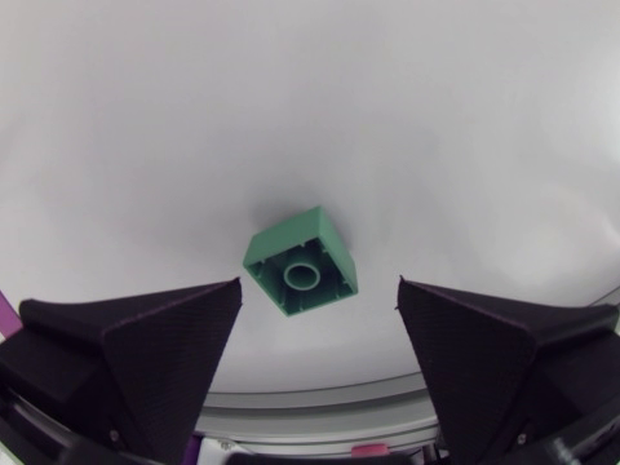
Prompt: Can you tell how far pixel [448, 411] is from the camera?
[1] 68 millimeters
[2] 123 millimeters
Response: 1

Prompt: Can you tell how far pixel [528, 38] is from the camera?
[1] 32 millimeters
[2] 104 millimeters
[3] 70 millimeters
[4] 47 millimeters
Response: 3

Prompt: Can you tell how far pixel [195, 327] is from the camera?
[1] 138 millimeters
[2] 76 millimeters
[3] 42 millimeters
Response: 2

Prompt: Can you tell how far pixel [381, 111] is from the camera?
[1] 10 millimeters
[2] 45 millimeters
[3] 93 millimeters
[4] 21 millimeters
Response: 3

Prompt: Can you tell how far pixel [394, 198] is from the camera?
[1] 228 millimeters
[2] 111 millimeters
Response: 2

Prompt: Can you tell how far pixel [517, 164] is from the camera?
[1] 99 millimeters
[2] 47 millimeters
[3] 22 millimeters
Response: 1

